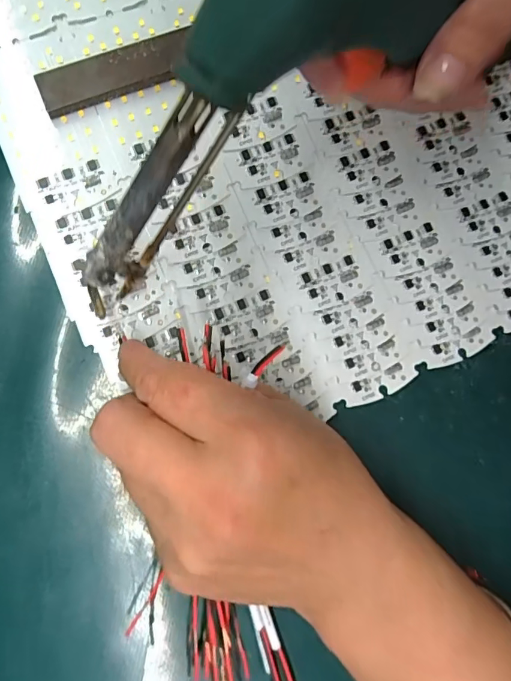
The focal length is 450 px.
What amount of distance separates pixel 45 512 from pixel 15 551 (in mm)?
20

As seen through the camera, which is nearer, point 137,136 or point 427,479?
point 137,136

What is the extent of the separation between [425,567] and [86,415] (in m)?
0.15

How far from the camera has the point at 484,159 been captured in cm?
26.4

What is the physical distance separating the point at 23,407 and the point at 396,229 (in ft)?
0.71

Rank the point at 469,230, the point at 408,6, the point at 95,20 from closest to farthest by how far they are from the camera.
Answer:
1. the point at 408,6
2. the point at 95,20
3. the point at 469,230

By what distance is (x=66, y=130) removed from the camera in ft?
0.65

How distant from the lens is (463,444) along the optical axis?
0.899 feet

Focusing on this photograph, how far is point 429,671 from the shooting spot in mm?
198

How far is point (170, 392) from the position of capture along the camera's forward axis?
169mm

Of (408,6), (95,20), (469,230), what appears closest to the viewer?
(408,6)

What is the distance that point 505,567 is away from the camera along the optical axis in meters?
0.27

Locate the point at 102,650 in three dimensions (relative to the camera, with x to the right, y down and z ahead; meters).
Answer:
(-0.073, 0.136, 0.232)

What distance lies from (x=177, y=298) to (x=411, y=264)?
0.13 metres

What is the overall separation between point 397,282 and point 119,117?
17.1 cm

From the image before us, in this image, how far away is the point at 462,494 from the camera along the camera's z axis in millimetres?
272

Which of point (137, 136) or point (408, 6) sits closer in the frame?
point (408, 6)

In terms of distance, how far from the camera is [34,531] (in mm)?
222

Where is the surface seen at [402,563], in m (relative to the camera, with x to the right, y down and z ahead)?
(0.050, 0.077, 0.196)

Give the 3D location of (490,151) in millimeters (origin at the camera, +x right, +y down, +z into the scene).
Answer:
(132, -111, 265)

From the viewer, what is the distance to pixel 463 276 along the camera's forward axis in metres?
0.27

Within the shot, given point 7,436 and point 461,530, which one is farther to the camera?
point 461,530

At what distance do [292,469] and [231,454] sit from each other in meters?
0.02
